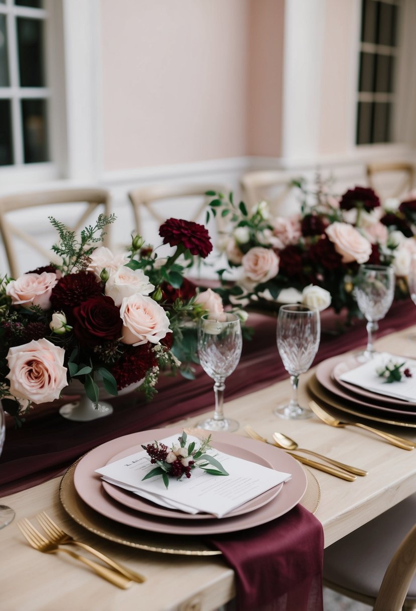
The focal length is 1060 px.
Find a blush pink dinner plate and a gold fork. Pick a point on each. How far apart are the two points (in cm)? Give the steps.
Blush pink dinner plate: pixel (189, 526), depth ≈ 130.4 cm
Gold fork: pixel (55, 548), depth ≈ 129.2 cm
Gap in the image plane ≈ 16.5 cm
Depth gap = 130.4 − 129.2 = 1.2 cm
Straight-line distance = √(gap in the image plane² + depth gap²) = √(16.5² + 1.2²) = 16.5 cm
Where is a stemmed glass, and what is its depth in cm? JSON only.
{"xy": [219, 360], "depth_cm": 162.8}
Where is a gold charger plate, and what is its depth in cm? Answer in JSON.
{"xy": [149, 537], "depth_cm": 130.2}
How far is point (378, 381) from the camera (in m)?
1.801
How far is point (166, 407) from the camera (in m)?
1.735
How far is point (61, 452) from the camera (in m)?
1.550
